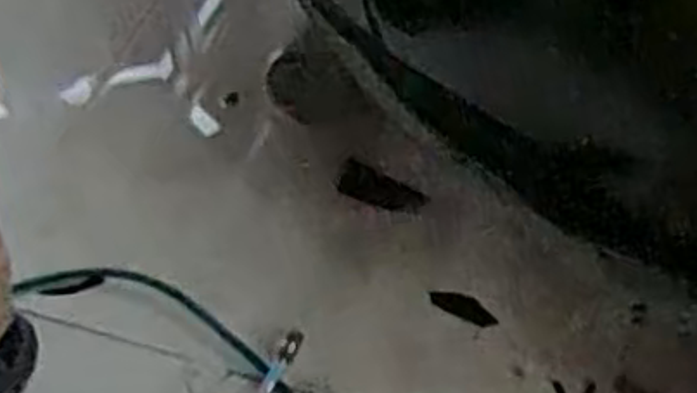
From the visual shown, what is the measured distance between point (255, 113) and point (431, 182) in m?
0.21

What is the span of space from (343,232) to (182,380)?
0.20 m

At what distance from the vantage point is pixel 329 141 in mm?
1060

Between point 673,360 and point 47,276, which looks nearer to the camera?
point 673,360

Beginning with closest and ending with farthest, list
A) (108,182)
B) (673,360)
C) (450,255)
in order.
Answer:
(673,360) < (450,255) < (108,182)

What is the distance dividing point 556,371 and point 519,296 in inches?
2.97

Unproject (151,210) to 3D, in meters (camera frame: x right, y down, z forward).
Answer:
(-0.190, 0.014, 1.085)

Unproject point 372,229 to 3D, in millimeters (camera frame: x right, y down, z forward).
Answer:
(24, 31, 1035)

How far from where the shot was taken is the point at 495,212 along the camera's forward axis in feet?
3.29

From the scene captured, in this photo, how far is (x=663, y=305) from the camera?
909 millimetres

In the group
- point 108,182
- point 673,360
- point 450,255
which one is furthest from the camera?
point 108,182

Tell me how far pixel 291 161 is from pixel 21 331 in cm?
28.9

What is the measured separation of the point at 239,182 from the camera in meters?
1.08

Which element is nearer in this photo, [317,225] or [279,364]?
[279,364]

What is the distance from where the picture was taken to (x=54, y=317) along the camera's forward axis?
99.6 centimetres

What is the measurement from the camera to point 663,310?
0.91m

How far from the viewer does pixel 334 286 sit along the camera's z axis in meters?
1.01

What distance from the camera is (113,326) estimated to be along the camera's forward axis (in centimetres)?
98.4

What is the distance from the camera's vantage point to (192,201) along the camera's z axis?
1.08 meters

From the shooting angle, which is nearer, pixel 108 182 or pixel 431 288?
pixel 431 288

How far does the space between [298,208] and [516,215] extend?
212mm

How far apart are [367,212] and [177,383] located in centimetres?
23.8

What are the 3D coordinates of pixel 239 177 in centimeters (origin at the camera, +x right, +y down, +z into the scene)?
(-10.5, -1.8, 108.6)
